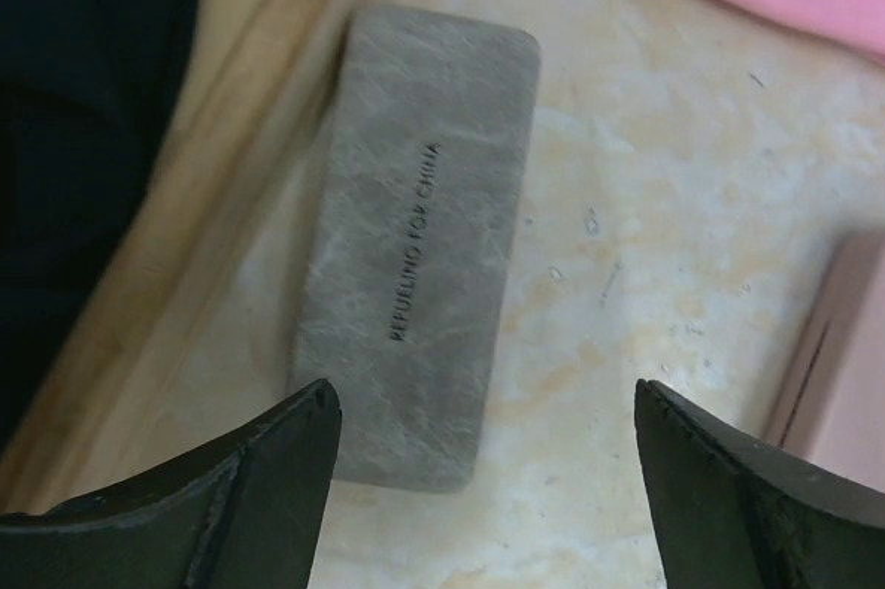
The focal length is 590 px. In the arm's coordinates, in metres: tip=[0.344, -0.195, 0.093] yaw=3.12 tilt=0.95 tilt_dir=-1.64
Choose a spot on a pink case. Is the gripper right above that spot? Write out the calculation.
Pink case: pixel (866, 398)
Going straight down, the gripper lands at: (480, 390)
Error right in the picture ≈ 0.137 m
Error up in the picture ≈ -0.003 m
Picture right, in the arm's axes = (cos(yaw), sin(yaw)) = (cos(3.12), sin(3.12)) = (-1.000, 0.022)
Picture up, in the arm's axes = (-sin(yaw), cos(yaw)) = (-0.022, -1.000)
Move = error right × picture right + error up × picture up = 0.137 × (-1.000, 0.022) + (-0.003) × (-0.022, -1.000) = (-0.137, 0.006) m
Goal = tip + move = (0.344, -0.195) + (-0.137, 0.006) = (0.207, -0.189) m
Distance to move = √((-0.137)² + 0.006²) = 0.137 m
Lined up (within 0.02 m)? 0.137 ≥ 0.02, so no
